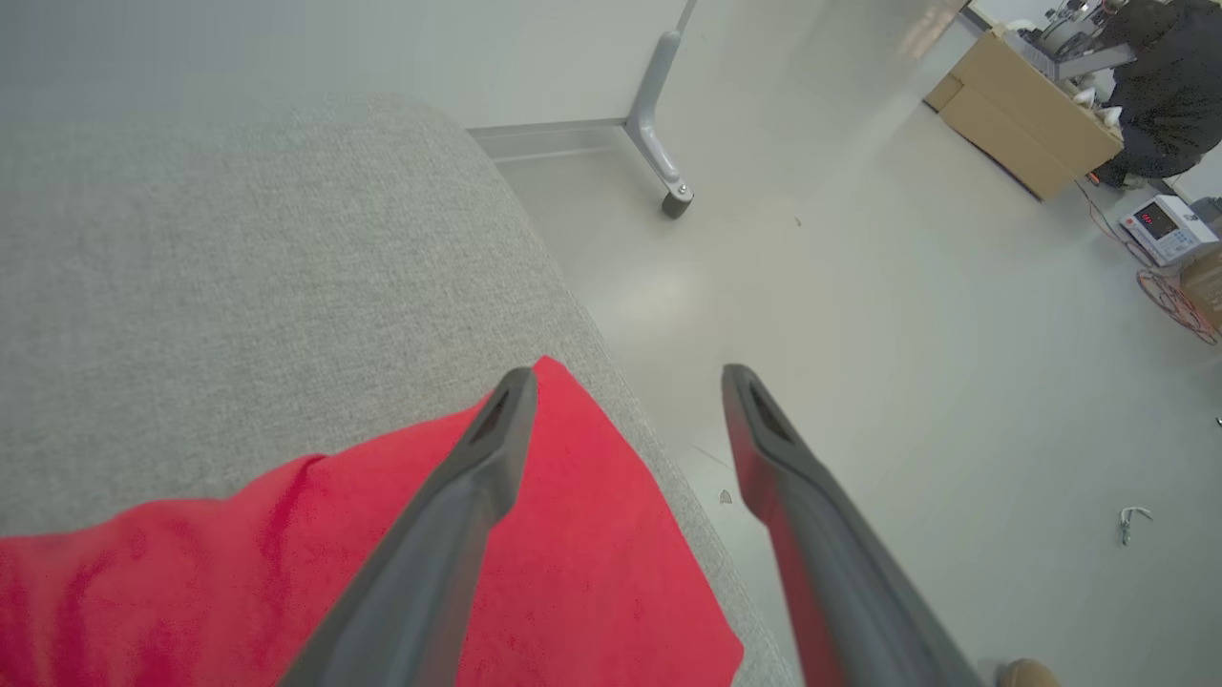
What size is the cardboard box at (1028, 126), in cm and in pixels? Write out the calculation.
True size ~ 58.2 cm
Opposite edges: (957, 64), (1084, 174)
Apparent size = sqrt((1084 - 957)**2 + (174 - 64)**2) = 168 px
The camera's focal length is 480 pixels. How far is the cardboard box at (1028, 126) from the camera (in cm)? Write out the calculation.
Distance = focal length * true size / apparent size = 480 * 58.2 / 168 = 166.3 cm
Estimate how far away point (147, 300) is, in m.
0.182
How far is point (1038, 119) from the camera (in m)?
1.564
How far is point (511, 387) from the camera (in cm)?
9.9
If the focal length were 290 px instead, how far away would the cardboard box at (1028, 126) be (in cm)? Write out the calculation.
Distance = focal length * true size / apparent size = 290 * 58.2 / 168 = 100.5 cm
